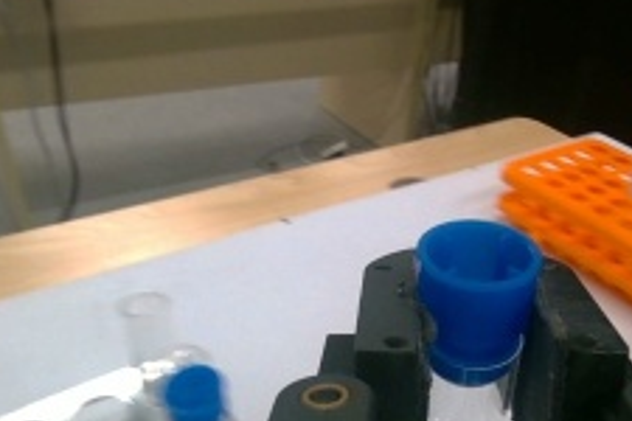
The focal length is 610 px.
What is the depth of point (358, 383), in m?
0.075
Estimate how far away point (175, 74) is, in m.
1.510
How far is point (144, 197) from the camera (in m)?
1.698
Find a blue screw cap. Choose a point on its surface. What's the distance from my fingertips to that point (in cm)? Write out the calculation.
Where the fingertips would meet: at (455, 305), depth ≈ 11.2 cm
Blue screw cap: at (478, 256), depth ≈ 10.7 cm
Forward = object depth - fingertip depth = 10.7 - 11.2 = -0.5 cm
Right of the fingertips ≈ 0.4 cm
Down from the fingertips ≈ -0.9 cm
Total distance = √(forward² + right² + down²) = √((-0.5)² + 0.4² + (-0.9)²) = 1.1 cm
